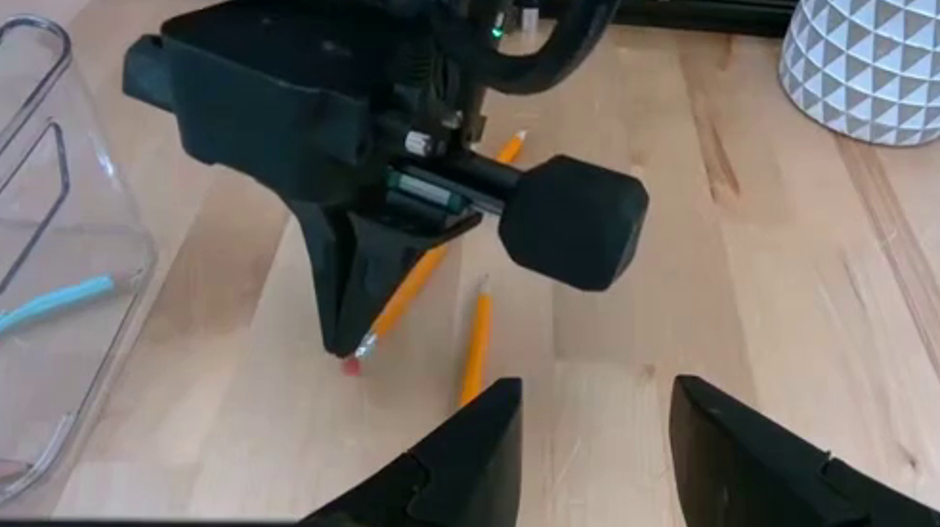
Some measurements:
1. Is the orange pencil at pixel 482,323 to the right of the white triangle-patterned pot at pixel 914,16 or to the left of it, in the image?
left
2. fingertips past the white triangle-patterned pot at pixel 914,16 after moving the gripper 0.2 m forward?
no
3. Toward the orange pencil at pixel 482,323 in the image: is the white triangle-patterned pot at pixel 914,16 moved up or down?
down
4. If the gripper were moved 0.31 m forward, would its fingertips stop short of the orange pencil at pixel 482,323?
no
